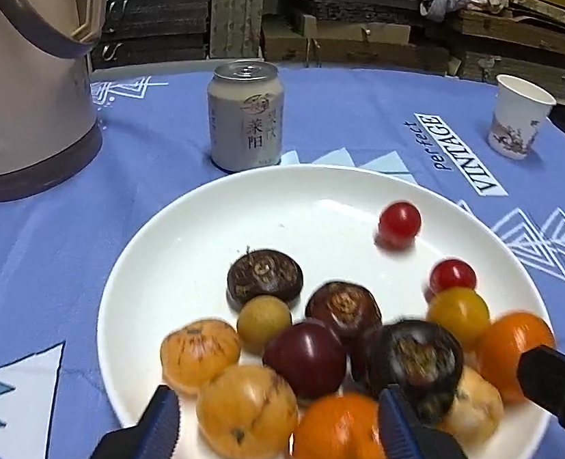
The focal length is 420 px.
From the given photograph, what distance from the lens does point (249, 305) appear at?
214mm

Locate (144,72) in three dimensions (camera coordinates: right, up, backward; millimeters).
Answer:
(-441, 521, -1253)

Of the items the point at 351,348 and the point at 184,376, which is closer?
the point at 184,376

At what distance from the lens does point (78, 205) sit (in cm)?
33.6

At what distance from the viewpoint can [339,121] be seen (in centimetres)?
46.3

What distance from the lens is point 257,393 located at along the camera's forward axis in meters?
0.155

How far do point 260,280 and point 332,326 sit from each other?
0.048m

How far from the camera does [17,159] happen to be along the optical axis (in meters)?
0.329

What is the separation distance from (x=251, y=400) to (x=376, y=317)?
95mm

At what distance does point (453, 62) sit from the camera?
4.207 feet

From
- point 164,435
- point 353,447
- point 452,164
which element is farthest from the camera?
point 452,164

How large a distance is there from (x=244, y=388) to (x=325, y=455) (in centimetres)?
4.1

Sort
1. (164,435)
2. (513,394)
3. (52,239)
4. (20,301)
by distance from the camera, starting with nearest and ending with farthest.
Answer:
1. (164,435)
2. (513,394)
3. (20,301)
4. (52,239)

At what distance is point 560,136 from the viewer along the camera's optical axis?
50.4 centimetres

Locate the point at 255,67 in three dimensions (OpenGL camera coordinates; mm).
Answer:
(-23, 141, -345)

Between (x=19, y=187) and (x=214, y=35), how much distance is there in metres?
1.071

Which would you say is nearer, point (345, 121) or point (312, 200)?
point (312, 200)

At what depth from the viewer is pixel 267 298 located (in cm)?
21.6

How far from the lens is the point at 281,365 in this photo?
18.0 centimetres

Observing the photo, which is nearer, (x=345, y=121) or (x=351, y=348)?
(x=351, y=348)

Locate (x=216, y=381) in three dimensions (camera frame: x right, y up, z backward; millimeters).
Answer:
(-27, -62, -162)

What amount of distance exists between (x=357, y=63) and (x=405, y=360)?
1.288 m

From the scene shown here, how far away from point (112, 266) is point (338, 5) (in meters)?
1.200
